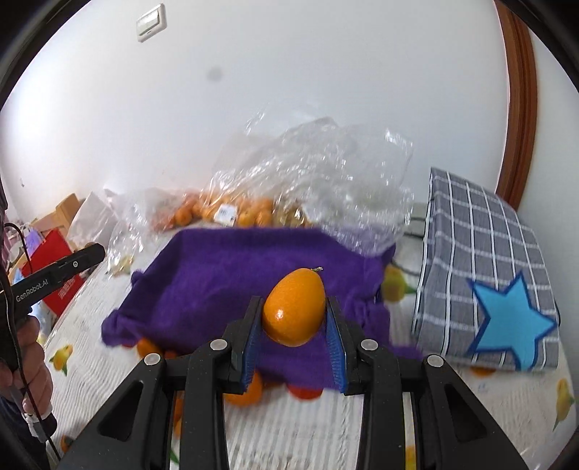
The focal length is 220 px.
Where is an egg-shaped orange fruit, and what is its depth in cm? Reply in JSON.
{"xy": [294, 309], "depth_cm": 9.8}
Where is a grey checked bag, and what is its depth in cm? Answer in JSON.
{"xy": [475, 239], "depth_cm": 25.0}
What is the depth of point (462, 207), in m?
0.279
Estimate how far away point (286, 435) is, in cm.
14.3
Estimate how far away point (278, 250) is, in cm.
34.3
